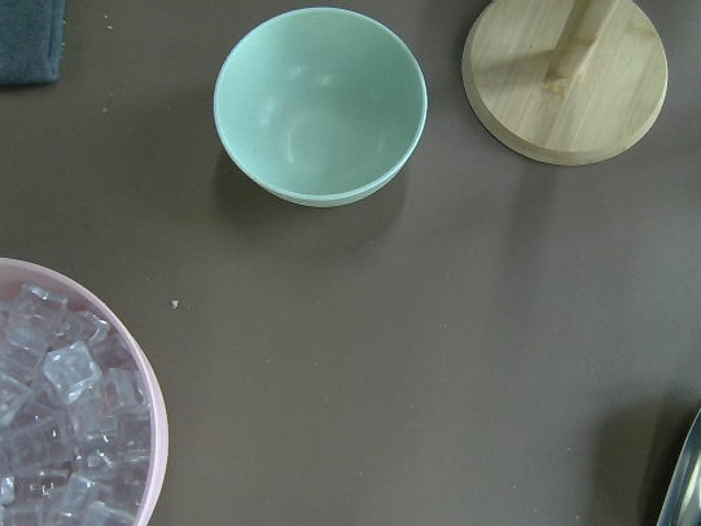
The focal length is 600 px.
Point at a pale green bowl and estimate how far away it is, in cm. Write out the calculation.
Pixel: (323, 97)
Endpoints: (250, 175), (392, 32)
Size in pixels = sqrt((392 - 250)^2 + (175 - 32)^2) = 202 px
Real size ≈ 13.1 cm
Distance = focal length * real size / size in pixels = 600 * 13.1 / 202 = 38.9 cm
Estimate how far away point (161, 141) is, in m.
0.432
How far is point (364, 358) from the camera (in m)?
0.401
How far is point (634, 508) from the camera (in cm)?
38.3
